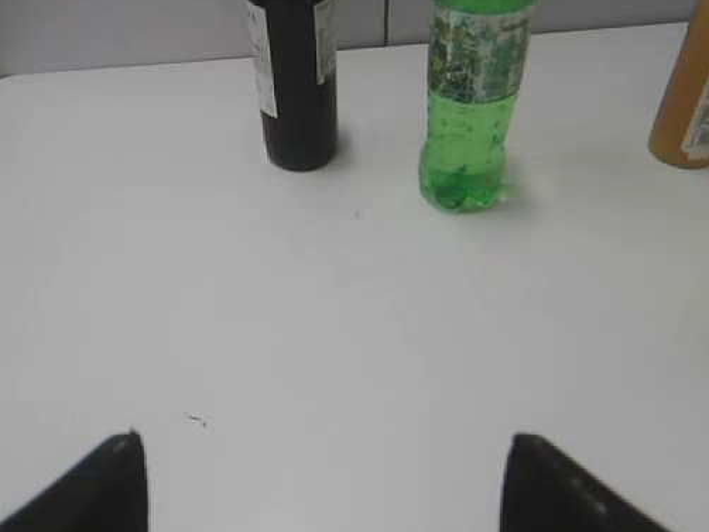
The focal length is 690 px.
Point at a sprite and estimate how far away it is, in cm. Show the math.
Position in the image: (471, 102)
Endpoints: (427, 92), (516, 99)
Apparent size = √((516 − 427)² + (99 − 92)²) = 89 px
Physical size ≈ 5.3 cm
Distance from the camera = focal length × physical size ÷ apparent size = 690 × 5.3 ÷ 89 = 41.1 cm
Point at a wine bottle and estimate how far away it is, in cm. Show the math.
Position in the image: (294, 82)
Endpoints: (255, 78), (337, 76)
Apparent size = √((337 − 255)² + (78 − 76)²) = 82 px
Physical size ≈ 5.6 cm
Distance from the camera = focal length × physical size ÷ apparent size = 690 × 5.6 ÷ 82 = 47.1 cm
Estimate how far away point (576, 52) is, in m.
0.62
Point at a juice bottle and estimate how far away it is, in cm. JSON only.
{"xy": [708, 89], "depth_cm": 45.8}
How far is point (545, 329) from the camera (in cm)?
41.0
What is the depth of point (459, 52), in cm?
39.8
